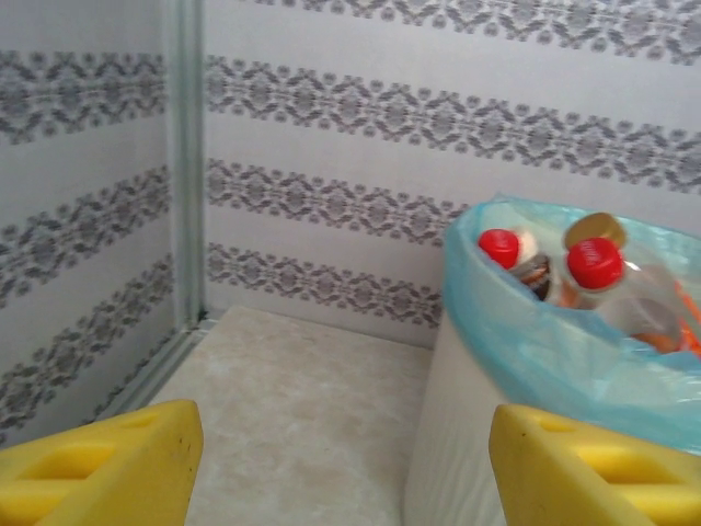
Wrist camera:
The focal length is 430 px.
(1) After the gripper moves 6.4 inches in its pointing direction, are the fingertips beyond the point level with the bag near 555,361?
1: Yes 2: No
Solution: 1
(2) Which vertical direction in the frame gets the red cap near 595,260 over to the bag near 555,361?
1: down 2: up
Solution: 1
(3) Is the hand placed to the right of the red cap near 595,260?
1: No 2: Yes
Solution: 1
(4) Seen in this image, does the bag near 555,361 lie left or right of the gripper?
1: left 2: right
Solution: 2
